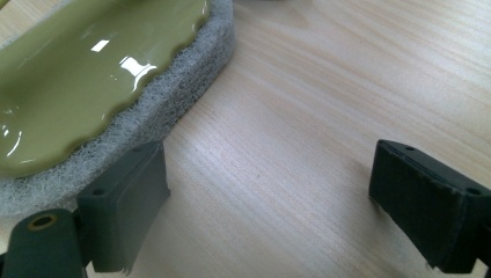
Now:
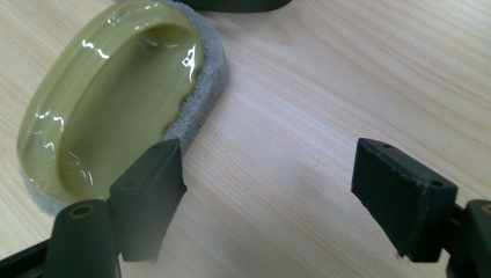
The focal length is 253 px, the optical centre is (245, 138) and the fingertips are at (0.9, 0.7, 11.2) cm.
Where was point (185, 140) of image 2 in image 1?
[172, 108]
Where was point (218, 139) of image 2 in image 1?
[216, 119]
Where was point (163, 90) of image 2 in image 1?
[153, 33]
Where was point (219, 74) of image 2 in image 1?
[226, 35]
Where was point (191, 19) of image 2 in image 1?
out of view
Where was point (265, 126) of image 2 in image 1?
[279, 107]
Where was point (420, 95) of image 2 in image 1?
[467, 85]
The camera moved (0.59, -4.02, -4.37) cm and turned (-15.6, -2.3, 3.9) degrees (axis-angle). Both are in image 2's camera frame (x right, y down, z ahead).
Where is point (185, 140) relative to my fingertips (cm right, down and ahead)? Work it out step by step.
In image 1: (172, 108)
Lens distortion: small
Corrected for the turn = (172, 108) rotated by (15.6, 2.3, -3.9) degrees = (174, 40)
Disparity in y = 40 - 140 = -100 px
Pixels from centre = 40 - 138 = -98 px
Depth = (focal length * move down - pixels from centre * move ahead) / disparity = (253 * (-4.02) - (-98) * (-4.37)) / (-100) = (-1017.06 - 428.26) / (-100) = -1445.32 / (-100) = 14.5 cm
Right of the camera = (x - centre x) * depth / focal length = (185 - 245) * 14.5 / 253 = -3.4 cm
Down from the camera = (y - centre y) * depth / focal length = (140 - 138) * 14.5 / 253 = 0.1 cm
Offset = (right, down, depth) - fingertips = (-3.4, 0.1, 14.5) - (0.9, 0.7, 11.2) = (-4.3, -0.6, 3.3) cm
Between the fingers? no
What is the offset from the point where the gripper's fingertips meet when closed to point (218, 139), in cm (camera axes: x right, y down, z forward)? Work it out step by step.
In image 1: (216, 119)
Lens distortion: small
Corrected for the turn = (216, 119) rotated by (15.6, 2.3, -3.9) degrees = (221, 49)
Disparity in y = 49 - 139 = -90 px
Pixels from centre = 49 - 138 = -89 px
Depth = (focal length * move down - pixels from centre * move ahead) / disparity = (253 * (-4.02) - (-89) * (-4.37)) / (-90) = (-1017.06 - 388.93) / (-90) = -1405.99 / (-90) = 15.6 cm
Right of the camera = (x - centre x) * depth / focal length = (218 - 245) * 15.6 / 253 = -1.7 cm
Down from the camera = (y - centre y) * depth / focal length = (139 - 138) * 15.6 / 253 = 0.1 cm
Offset = (right, down, depth) - fingertips = (-1.7, 0.1, 15.6) - (0.9, 0.7, 11.2) = (-2.6, -0.6, 4.4) cm
Between the fingers? no
